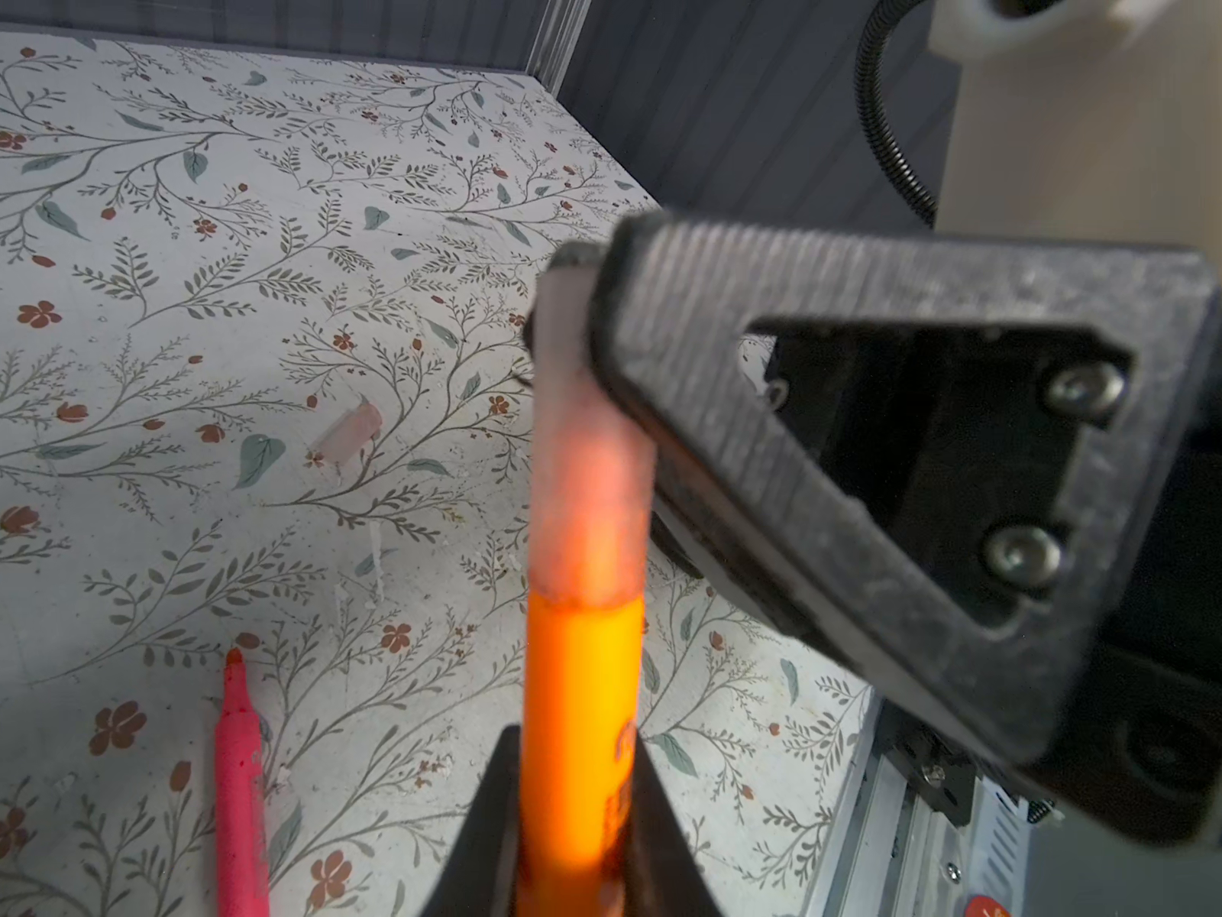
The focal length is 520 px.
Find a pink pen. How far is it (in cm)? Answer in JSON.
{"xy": [236, 737], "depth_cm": 19.5}
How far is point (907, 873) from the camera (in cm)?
30.1
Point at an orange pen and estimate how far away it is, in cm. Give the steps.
Location: (561, 781)
Endpoints: (530, 590), (643, 594)
Apparent size = √((643 - 530)² + (594 - 590)²) = 113 px
Physical size ≈ 1.3 cm
Distance from the camera = focal length × physical size / apparent size = 520 × 1.3 / 113 = 6.0 cm
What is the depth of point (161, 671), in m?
0.206
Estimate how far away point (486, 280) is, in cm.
42.5
